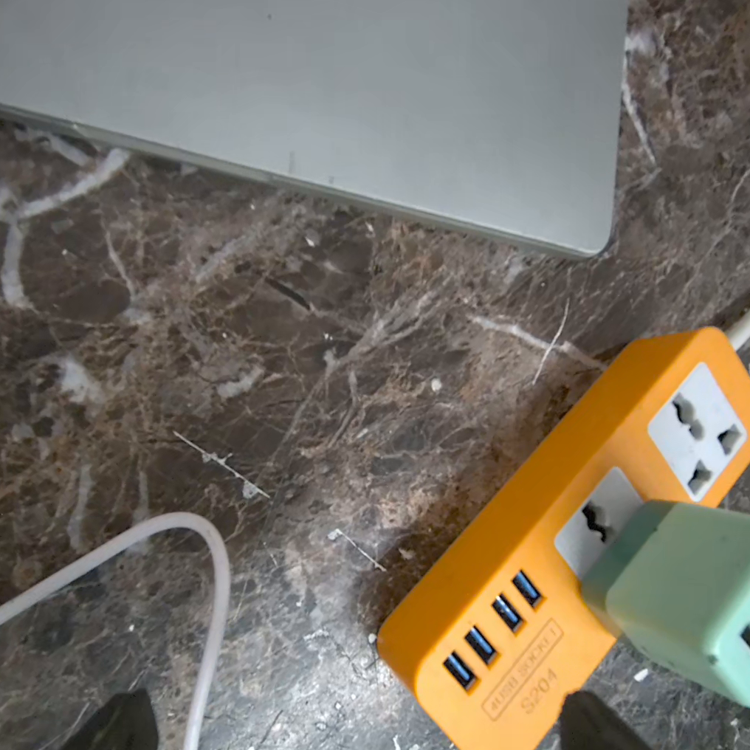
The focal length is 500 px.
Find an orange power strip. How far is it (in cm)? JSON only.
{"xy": [493, 640], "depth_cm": 15.0}
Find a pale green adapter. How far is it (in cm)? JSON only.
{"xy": [714, 585], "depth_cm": 12.5}
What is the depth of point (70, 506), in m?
0.145
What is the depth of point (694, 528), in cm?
14.1
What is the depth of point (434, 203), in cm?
16.4
